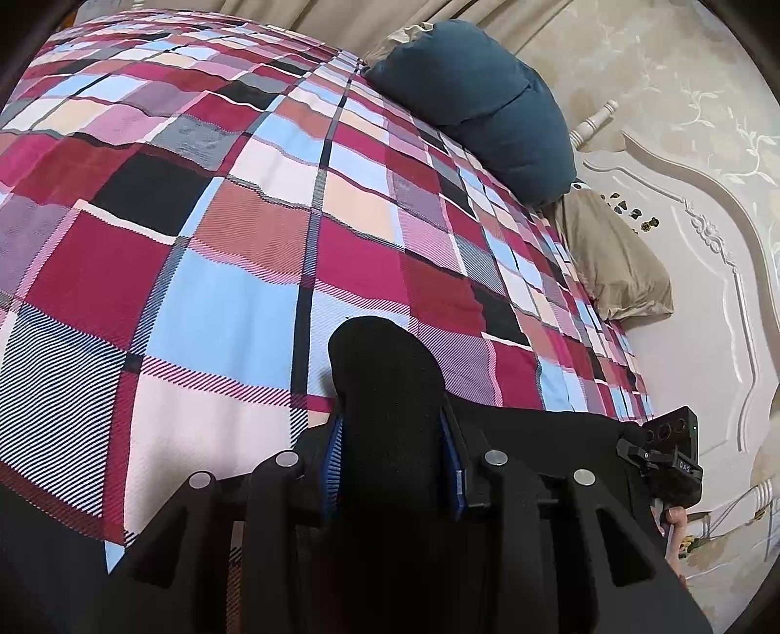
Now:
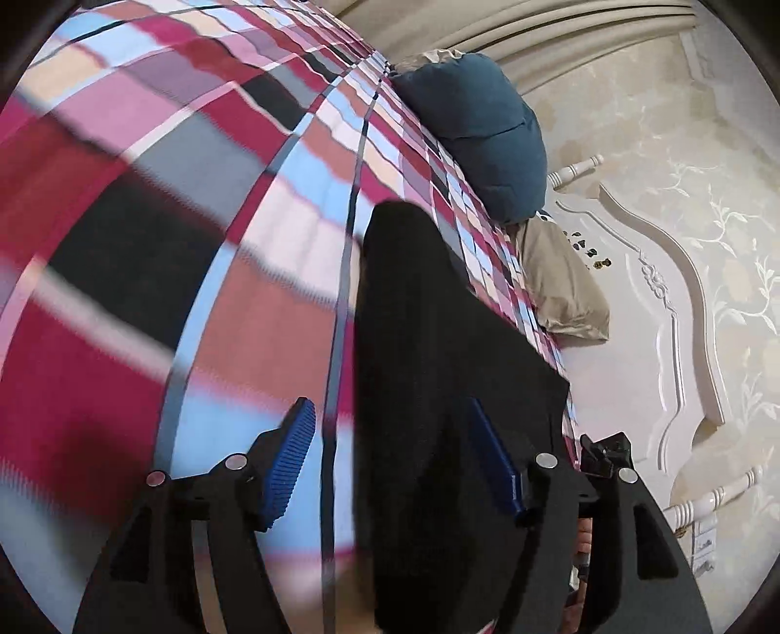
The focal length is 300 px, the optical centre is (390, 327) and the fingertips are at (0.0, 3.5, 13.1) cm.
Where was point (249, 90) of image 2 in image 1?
[109, 199]
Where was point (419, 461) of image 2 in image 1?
out of view
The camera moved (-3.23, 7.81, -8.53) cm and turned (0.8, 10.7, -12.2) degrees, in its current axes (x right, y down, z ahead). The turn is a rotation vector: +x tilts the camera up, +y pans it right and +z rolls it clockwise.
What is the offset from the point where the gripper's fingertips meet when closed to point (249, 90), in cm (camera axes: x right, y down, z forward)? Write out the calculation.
Match in image 1: (109, 199)
Lens distortion: too large to triangulate
Estimated depth ≈ 14.6 cm
Right of the camera ≈ -10.1 cm
Down from the camera ≈ -16.9 cm
Offset = (right, down, depth) − fingertips = (-10.1, -16.9, 14.6) − (0.0, 3.5, 13.1) = (-10.1, -20.4, 1.5) cm
Between the fingers? no
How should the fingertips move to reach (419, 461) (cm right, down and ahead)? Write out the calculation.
Match in image 1: out of view, so can't triangulate
Estimated depth ≈ 12.2 cm
Right of the camera ≈ 1.3 cm
Down from the camera ≈ 5.9 cm
Offset = (right, down, depth) − fingertips = (1.3, 5.9, 12.2) − (0.0, 3.5, 13.1) = (1.3, 2.4, -0.9) cm
Between the fingers? no
